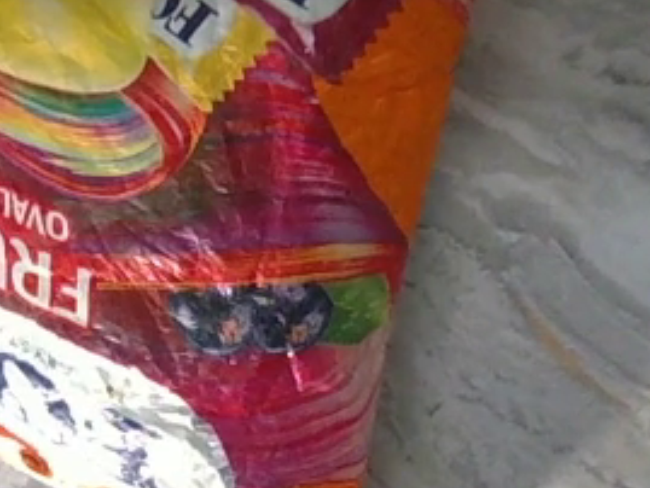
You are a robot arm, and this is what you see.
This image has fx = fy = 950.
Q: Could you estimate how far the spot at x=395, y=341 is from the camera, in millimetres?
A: 159 millimetres
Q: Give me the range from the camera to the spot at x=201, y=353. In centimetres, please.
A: 13.8 centimetres
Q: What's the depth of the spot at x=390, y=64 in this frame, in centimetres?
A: 11.8 centimetres
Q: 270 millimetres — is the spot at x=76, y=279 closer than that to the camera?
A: yes
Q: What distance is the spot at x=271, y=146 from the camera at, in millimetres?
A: 123 millimetres
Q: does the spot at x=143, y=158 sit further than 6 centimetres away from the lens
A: yes
